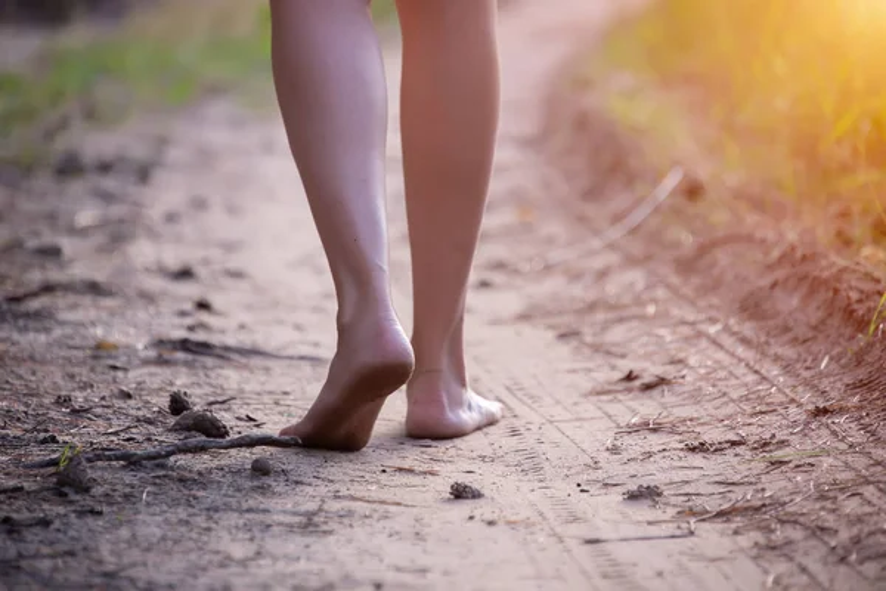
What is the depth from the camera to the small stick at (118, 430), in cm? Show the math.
Edges: (104, 434), (137, 425)
True span parallel to the image plane ≈ 3.1 cm
Apparent span = √((137 − 104)² + (434 − 425)²) = 34 px
Focal length ≈ 3080 px
Depth = focal length × true span / apparent span = 3080 × 3.1 / 34 = 280.8 cm
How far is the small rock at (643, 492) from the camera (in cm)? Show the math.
Edges: (624, 493), (663, 492)
True span parallel to the image plane ≈ 3.4 cm
Apparent span = √((663 − 624)² + (493 − 492)²) = 39 px
Depth = focal length × true span / apparent span = 3080 × 3.4 / 39 = 268.5 cm
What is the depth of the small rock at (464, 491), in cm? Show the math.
Edges: (448, 493), (483, 493)
True span parallel to the image plane ≈ 3.0 cm
Apparent span = 483 − 448 = 35 px
Depth = focal length × true span / apparent span = 3080 × 3.0 / 35 = 264.0 cm
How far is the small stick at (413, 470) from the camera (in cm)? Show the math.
Edges: (382, 468), (438, 472)
True span parallel to the image plane ≈ 5.1 cm
Apparent span = √((438 − 382)² + (472 − 468)²) = 56 px
Depth = focal length × true span / apparent span = 3080 × 5.1 / 56 = 280.5 cm
